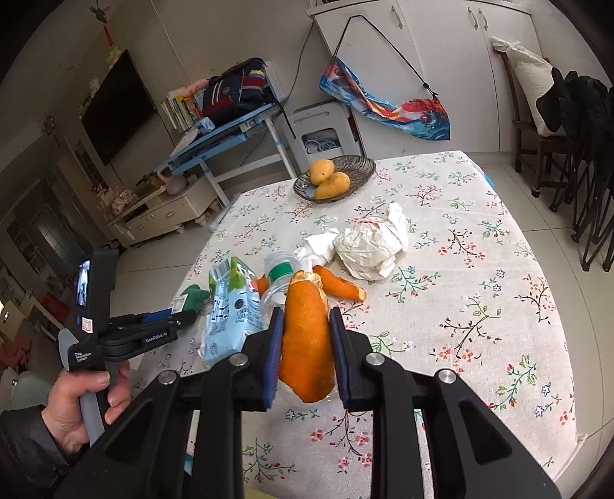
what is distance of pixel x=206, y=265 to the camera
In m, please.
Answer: 0.369 m.
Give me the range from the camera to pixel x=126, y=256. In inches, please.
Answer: 80.6 in.
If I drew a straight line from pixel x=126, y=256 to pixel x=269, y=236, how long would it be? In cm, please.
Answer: 256.5 cm.
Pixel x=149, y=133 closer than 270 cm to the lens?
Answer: Yes.
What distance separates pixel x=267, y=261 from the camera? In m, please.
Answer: 0.250 m.
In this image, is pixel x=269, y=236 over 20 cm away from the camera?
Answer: Yes.
